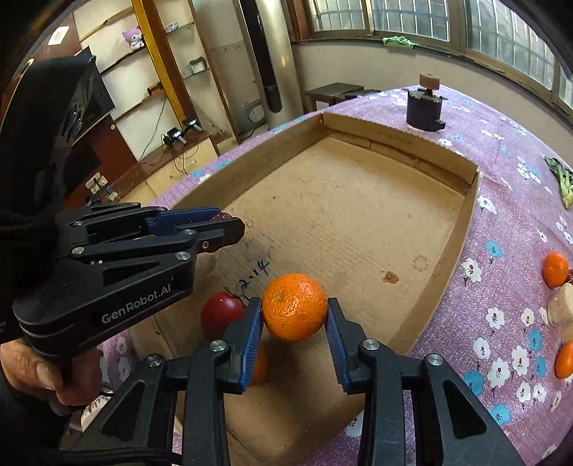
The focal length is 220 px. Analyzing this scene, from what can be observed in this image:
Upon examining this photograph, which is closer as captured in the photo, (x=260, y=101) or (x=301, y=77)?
(x=301, y=77)

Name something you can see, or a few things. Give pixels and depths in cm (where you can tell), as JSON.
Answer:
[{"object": "red round fruit", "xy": [221, 315], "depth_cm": 12.1}, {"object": "smaller orange fruit", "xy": [258, 363]}]

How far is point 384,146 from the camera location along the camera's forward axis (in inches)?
8.67

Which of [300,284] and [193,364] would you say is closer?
[193,364]

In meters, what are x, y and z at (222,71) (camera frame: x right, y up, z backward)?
(-0.606, 1.528, -1.398)

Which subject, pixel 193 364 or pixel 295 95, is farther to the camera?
pixel 295 95

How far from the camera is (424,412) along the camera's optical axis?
0.046 meters

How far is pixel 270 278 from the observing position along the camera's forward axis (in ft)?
0.525

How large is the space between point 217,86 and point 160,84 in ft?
1.611

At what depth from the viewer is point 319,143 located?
0.263m

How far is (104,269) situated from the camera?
2.41 inches

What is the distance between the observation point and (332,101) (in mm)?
1152

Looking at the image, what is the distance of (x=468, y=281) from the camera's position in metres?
0.128

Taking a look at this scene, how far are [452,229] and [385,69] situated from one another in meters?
1.469

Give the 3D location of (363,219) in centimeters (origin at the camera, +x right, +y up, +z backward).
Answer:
(6.0, 2.3, -17.7)

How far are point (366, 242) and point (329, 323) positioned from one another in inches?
3.32

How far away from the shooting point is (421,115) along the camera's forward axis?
24.6 centimetres

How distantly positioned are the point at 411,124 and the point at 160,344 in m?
0.415
